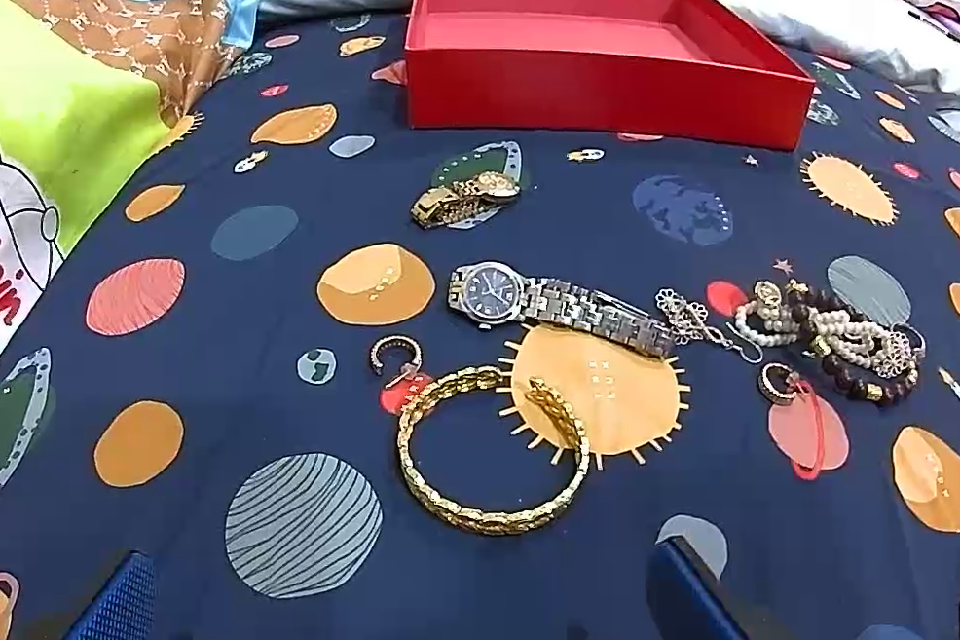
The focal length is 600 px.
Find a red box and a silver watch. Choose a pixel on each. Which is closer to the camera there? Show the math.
Red box: pixel (495, 56), depth ≈ 27.6 cm
Silver watch: pixel (490, 294), depth ≈ 21.8 cm
Depths: 21.8 < 27.6
Answer: silver watch
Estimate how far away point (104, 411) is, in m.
0.20
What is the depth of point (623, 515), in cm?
16.5
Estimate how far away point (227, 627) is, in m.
0.15
